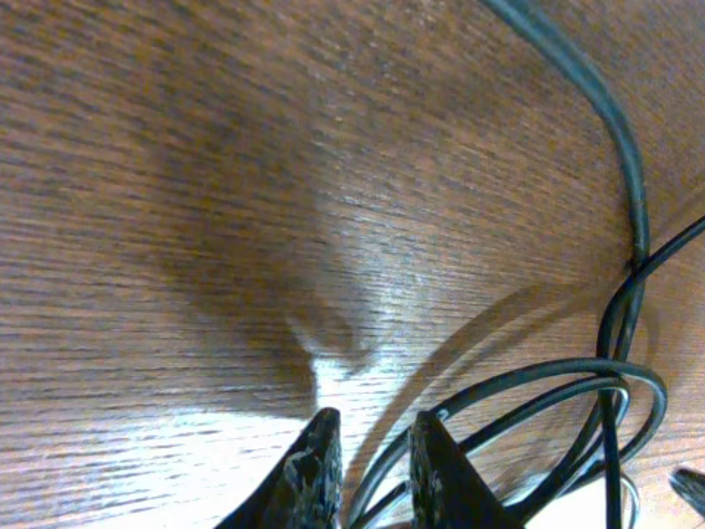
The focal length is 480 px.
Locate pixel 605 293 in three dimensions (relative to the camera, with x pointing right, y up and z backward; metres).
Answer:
(0.074, -0.008, -0.134)

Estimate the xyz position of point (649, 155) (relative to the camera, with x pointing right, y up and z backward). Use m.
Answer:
(0.074, 0.027, -0.113)

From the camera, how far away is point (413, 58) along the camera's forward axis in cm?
7.4

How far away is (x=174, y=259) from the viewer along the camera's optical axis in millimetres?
72

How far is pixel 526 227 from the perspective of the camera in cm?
10.4

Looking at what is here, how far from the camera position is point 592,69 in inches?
3.60

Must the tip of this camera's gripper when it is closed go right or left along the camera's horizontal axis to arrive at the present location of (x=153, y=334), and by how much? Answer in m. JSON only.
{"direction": "left", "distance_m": 0.037}

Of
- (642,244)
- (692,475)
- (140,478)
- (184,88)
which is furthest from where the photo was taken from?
(692,475)

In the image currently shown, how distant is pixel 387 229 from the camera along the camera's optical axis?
0.087 meters

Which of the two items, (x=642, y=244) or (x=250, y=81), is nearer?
(x=250, y=81)

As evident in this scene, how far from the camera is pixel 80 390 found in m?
0.075

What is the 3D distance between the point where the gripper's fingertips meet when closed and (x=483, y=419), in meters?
0.052

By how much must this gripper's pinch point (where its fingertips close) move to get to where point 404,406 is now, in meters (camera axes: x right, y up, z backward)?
(0.007, 0.000, -0.019)

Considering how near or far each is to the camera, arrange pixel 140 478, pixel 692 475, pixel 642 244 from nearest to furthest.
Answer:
pixel 140 478
pixel 642 244
pixel 692 475

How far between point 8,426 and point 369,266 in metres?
0.061

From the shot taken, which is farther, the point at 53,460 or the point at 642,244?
the point at 642,244

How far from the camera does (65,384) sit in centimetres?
7.4

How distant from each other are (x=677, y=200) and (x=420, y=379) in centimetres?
9.1

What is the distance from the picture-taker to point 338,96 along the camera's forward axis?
7.2 centimetres

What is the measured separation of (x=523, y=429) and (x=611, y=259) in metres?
0.061

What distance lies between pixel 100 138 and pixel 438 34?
0.051 metres

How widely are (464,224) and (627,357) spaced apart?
108 millimetres

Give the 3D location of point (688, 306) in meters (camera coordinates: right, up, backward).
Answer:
(0.124, -0.015, -0.165)

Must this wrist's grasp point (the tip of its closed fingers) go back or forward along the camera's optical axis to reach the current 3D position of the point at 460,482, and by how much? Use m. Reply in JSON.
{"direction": "back", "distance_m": 0.030}

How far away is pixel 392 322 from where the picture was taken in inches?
3.91

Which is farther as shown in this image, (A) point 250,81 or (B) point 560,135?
(B) point 560,135

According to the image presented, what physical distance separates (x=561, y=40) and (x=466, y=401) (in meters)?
0.085
